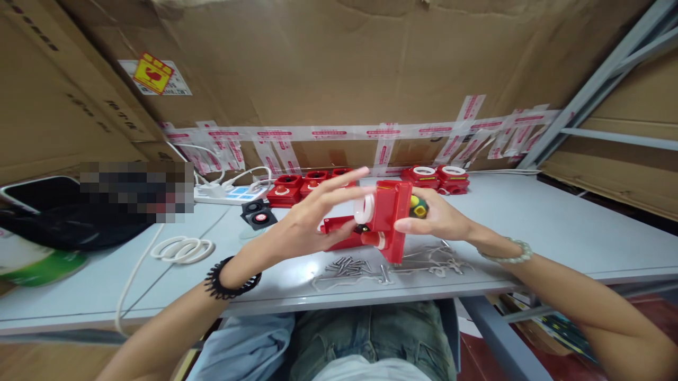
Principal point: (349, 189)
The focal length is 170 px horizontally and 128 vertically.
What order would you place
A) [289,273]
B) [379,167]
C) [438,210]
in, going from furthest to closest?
[379,167] → [289,273] → [438,210]

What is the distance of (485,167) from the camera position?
581 millimetres

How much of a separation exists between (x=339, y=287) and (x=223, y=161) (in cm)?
51.8

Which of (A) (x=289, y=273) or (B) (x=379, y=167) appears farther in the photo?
(B) (x=379, y=167)

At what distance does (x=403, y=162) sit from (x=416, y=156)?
42 millimetres

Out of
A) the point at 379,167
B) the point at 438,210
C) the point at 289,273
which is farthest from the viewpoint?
the point at 379,167

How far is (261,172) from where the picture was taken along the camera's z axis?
1.672ft

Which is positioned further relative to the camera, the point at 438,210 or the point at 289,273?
the point at 289,273

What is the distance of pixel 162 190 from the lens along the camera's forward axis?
0.41 metres

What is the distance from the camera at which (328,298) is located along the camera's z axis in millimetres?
224

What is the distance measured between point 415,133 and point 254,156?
436 mm

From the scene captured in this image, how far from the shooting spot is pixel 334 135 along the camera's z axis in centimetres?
41.4

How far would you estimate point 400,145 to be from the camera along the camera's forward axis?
0.45 metres

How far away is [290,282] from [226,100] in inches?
19.07

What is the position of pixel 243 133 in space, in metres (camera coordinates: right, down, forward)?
(-0.262, -0.183, 0.414)

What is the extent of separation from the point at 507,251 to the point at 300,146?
461 mm

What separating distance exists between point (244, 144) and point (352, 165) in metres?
0.30

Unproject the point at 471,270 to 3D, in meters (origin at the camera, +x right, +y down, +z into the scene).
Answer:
(0.185, 0.162, 0.252)

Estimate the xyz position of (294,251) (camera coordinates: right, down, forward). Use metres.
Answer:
(-0.055, 0.083, 0.169)

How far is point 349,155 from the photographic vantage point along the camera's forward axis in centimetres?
47.1

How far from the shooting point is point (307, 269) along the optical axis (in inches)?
10.39

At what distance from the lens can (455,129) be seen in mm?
421
